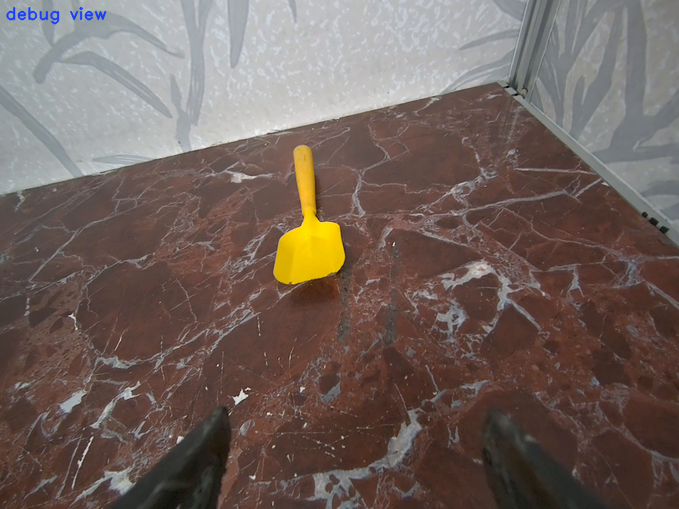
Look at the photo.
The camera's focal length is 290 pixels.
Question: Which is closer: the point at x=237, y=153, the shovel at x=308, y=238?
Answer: shovel at x=308, y=238

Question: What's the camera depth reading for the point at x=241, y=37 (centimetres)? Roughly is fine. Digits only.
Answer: 43

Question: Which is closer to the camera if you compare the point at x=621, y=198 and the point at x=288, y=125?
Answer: point at x=621, y=198

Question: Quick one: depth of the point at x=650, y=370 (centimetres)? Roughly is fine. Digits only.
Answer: 20

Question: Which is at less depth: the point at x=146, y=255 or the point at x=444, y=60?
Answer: point at x=146, y=255

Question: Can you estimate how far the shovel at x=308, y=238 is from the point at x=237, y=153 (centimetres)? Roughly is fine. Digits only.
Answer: 24

